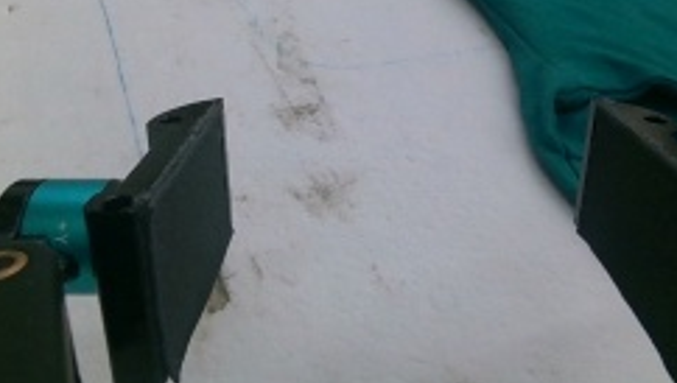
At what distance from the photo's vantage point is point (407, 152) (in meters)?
0.189

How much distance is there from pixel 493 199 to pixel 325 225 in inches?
2.00

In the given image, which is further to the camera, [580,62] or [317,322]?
[580,62]

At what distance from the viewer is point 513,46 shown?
0.230 meters

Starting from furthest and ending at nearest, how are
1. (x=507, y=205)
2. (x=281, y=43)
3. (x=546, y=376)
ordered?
(x=281, y=43) > (x=507, y=205) > (x=546, y=376)

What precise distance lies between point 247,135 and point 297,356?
0.076 m

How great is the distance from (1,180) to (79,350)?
0.067m

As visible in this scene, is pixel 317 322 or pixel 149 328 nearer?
pixel 149 328

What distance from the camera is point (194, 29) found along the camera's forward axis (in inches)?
8.99

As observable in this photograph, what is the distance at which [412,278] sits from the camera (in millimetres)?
155

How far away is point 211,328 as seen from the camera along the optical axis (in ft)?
0.461

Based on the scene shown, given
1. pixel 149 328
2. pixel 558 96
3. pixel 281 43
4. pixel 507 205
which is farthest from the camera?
pixel 281 43

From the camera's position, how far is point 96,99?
0.194 m

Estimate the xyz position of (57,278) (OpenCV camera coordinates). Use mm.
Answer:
(-29, 9, 64)

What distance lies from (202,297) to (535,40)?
18.1cm

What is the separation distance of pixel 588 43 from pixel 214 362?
17.6 centimetres

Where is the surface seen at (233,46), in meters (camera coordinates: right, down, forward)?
(-0.039, -0.054, 0.223)

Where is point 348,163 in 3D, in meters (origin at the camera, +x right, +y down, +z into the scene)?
(0.003, -0.009, 0.183)

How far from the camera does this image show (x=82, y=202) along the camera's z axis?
76mm

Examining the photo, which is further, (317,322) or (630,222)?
(317,322)

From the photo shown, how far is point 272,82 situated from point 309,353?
0.103 metres

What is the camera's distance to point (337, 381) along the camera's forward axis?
13.4 centimetres

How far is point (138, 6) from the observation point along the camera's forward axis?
23.7cm
